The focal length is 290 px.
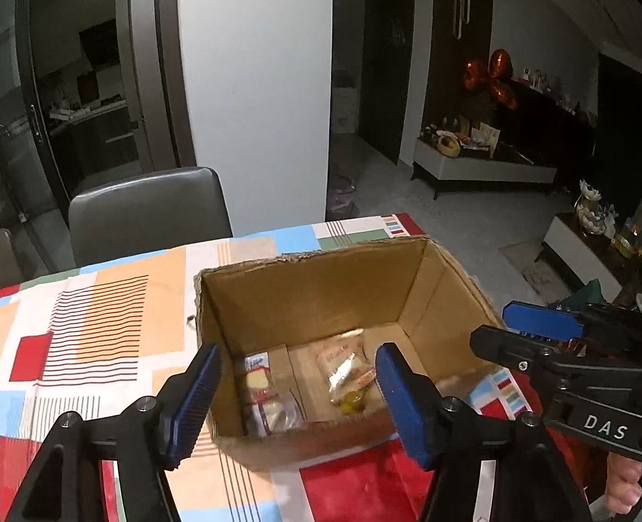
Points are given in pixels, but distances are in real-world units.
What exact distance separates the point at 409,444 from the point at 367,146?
3305 millimetres

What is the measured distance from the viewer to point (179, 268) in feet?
1.49

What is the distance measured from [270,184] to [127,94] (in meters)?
0.87

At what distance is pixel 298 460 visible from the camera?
0.23 m

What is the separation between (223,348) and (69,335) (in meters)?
0.31

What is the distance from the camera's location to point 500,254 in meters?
1.74

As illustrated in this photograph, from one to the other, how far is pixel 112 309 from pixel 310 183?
3.762ft

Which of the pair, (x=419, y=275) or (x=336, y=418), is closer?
(x=336, y=418)

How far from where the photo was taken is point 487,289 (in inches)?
58.41

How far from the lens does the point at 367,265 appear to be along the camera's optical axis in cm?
28.7

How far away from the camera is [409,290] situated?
341 millimetres

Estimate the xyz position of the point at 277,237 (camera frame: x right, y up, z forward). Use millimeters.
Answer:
(-80, 43, 527)

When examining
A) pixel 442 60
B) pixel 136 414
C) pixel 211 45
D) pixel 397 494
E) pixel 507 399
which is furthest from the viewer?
pixel 442 60

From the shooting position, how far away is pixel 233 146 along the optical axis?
113.8cm

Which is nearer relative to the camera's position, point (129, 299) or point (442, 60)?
point (129, 299)

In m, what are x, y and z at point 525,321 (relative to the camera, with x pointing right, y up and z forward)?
(0.137, -0.038, 0.154)

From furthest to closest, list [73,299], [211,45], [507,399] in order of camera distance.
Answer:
[211,45] → [73,299] → [507,399]

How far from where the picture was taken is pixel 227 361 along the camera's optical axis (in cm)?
28.4

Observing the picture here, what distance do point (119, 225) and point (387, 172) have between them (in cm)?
241.1

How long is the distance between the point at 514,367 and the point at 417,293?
0.22 m

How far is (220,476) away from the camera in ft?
0.74

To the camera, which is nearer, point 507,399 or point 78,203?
point 507,399

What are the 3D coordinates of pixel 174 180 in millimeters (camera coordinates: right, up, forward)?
(-288, 164, 510)
